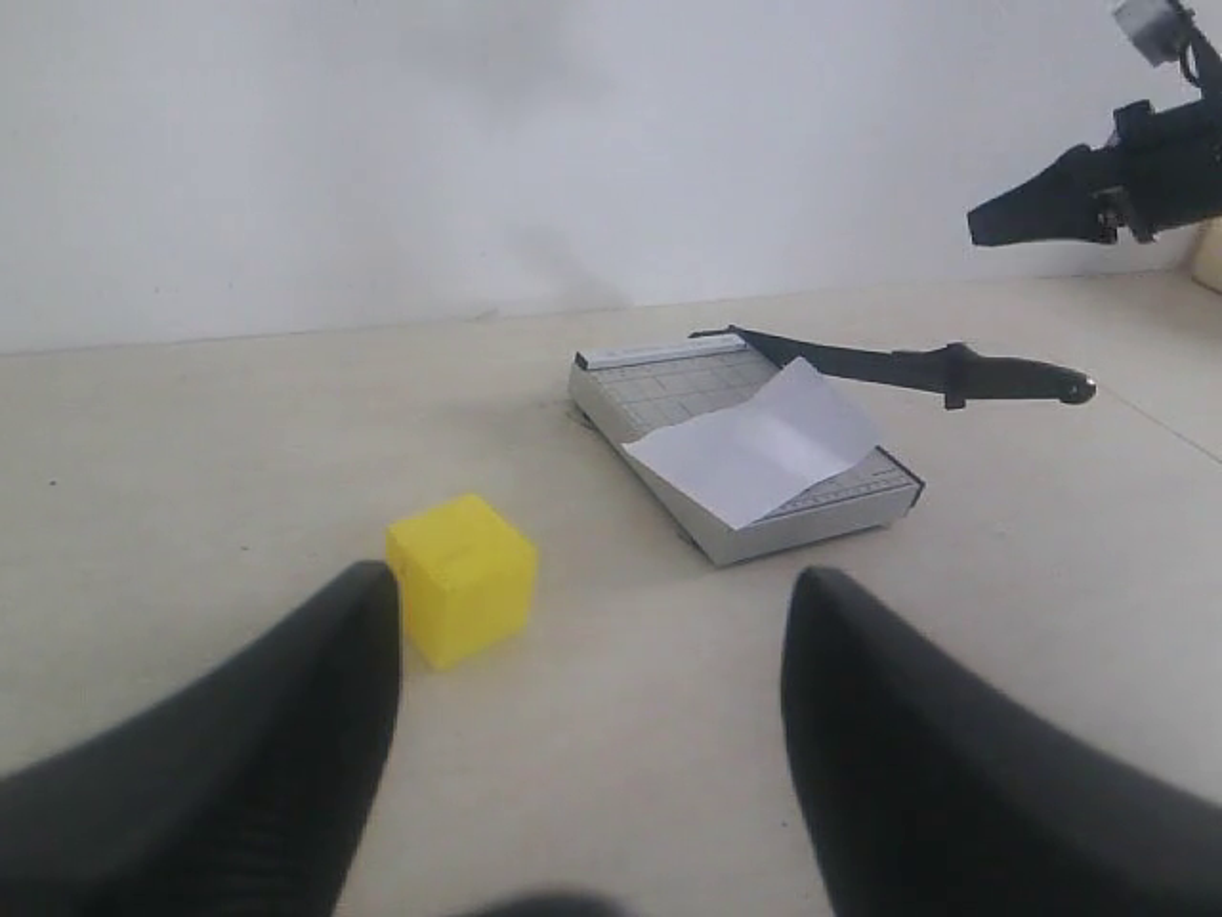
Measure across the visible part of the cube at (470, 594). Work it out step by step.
Real size ≈ 8.7 cm
Opposite edges: (436, 507), (492, 647)
Apparent size = sqrt((492 - 436)^2 + (647 - 507)^2) = 151 px
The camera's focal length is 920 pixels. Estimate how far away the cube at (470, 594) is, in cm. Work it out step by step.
Distance from the camera = focal length * real size / apparent size = 920 * 8.7 / 151 = 53.0 cm
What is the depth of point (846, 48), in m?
0.868
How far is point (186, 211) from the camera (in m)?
0.689
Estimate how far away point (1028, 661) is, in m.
0.596
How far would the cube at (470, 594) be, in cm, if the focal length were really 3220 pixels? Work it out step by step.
Distance from the camera = focal length * real size / apparent size = 3220 * 8.7 / 151 = 185.5 cm
